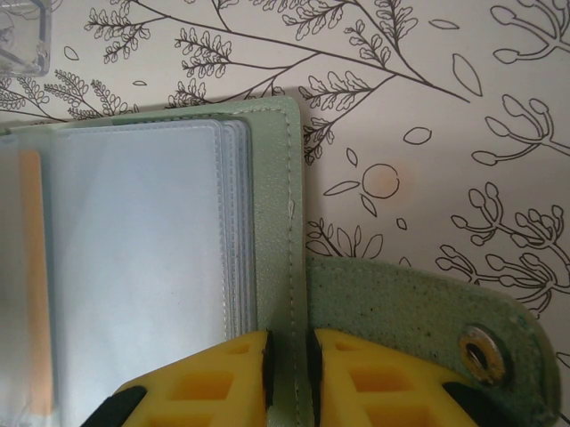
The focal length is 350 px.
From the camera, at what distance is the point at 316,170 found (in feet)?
0.300

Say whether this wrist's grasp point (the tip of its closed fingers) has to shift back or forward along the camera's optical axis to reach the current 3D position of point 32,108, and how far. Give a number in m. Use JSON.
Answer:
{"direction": "forward", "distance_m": 0.025}

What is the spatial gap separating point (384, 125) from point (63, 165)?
9.4cm

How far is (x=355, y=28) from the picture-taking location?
0.284 ft

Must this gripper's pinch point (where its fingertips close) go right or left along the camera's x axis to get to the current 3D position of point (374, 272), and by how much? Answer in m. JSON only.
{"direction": "right", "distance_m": 0.019}

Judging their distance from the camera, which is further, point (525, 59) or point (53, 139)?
point (53, 139)

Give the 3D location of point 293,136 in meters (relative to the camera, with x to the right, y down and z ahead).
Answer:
(0.001, -0.019, 0.088)

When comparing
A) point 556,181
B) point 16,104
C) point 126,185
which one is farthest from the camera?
point 16,104

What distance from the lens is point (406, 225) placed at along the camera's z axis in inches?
3.37

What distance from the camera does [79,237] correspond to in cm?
10.4

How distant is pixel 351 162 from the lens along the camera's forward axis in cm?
8.9

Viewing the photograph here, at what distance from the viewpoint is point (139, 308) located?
100 millimetres

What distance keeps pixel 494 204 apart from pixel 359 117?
0.038 meters

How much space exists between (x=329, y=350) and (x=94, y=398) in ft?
0.262

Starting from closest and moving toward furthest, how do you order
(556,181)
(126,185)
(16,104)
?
(556,181)
(126,185)
(16,104)

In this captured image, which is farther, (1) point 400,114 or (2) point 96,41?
(2) point 96,41

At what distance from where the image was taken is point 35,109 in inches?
4.65

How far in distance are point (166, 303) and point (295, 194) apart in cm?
4.8

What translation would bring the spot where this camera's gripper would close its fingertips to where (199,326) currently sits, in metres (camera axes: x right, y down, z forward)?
(-0.025, -0.004, 0.002)

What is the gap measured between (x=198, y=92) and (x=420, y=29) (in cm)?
6.1

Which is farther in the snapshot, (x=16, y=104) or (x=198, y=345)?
(x=16, y=104)

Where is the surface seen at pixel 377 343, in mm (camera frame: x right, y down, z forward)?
(21, 31, 81)

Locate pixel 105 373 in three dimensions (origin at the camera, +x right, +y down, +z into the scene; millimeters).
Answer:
(-55, 49, 105)

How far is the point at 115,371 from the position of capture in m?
0.104

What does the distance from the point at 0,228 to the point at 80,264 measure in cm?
3.3

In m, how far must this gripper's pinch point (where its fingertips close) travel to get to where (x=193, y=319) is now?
0.028

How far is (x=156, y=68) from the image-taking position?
0.340 ft
